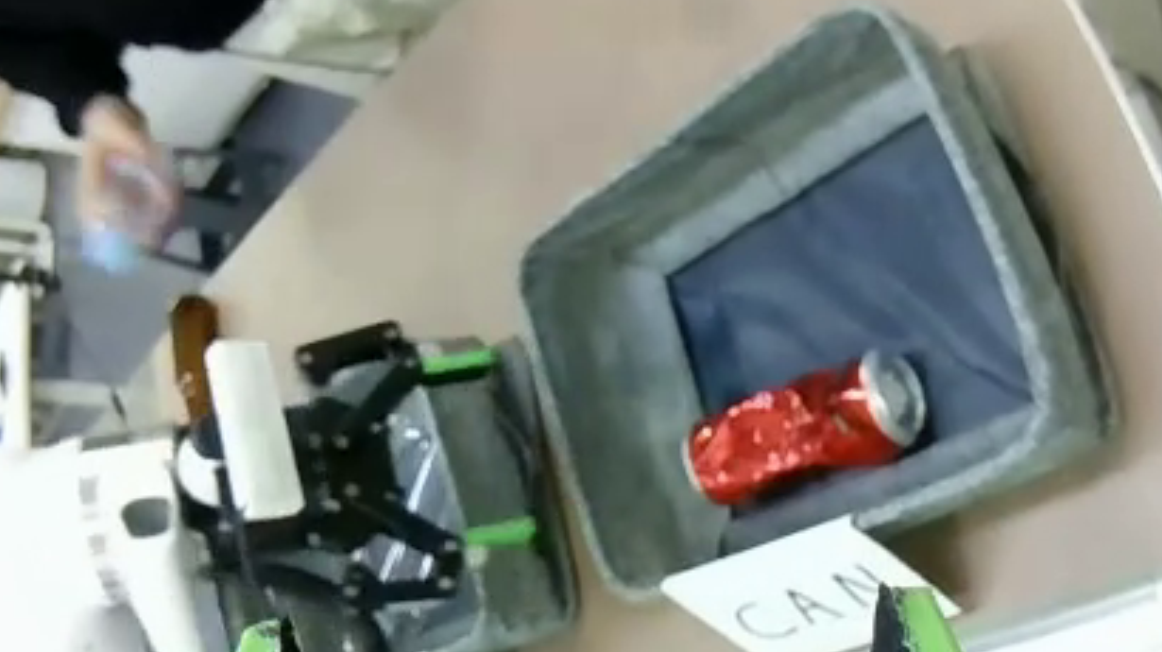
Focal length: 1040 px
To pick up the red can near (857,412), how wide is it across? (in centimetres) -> The red can near (857,412) has a width of 4.7 cm.
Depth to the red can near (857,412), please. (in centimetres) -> The distance between the lens and the red can near (857,412) is 49.3 cm.
